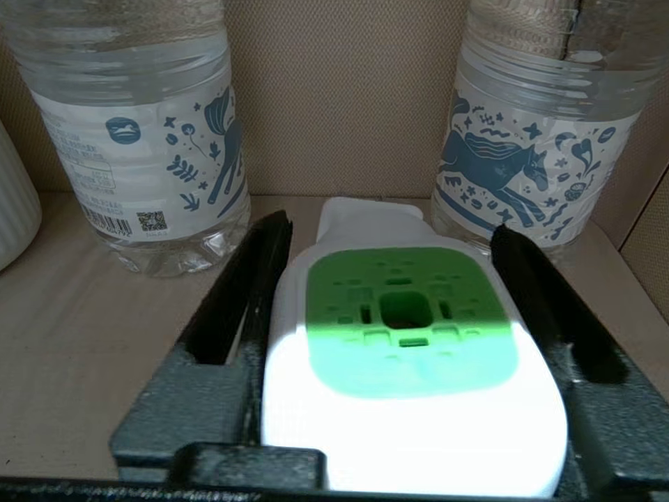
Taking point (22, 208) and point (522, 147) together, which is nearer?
point (522, 147)

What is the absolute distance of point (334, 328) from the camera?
0.078 m

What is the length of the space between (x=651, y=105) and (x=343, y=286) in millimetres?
184

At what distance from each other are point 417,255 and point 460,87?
0.346 feet

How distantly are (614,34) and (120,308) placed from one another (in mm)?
213

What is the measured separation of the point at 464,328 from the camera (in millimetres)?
78

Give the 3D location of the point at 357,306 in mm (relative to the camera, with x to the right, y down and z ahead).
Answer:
(4, 10, 82)

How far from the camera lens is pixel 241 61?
0.675 feet

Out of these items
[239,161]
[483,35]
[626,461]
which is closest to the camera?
[626,461]

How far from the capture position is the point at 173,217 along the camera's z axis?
0.610 feet

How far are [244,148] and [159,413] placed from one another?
18.5 cm

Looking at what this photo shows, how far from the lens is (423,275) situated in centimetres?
8.8

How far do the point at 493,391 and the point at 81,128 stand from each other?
0.505 feet

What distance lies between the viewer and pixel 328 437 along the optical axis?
0.220ft

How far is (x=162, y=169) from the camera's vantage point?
0.559ft

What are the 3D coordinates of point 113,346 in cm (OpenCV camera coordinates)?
(-9.0, 3.9, 18.6)

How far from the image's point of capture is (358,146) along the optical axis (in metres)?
0.234

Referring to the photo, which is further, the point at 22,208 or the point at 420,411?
the point at 22,208

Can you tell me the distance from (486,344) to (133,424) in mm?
57

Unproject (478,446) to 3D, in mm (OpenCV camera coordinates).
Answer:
(21, 29, 66)

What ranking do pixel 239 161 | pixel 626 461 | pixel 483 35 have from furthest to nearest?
1. pixel 239 161
2. pixel 483 35
3. pixel 626 461

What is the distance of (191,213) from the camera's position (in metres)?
0.187

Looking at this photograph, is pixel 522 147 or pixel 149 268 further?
pixel 149 268
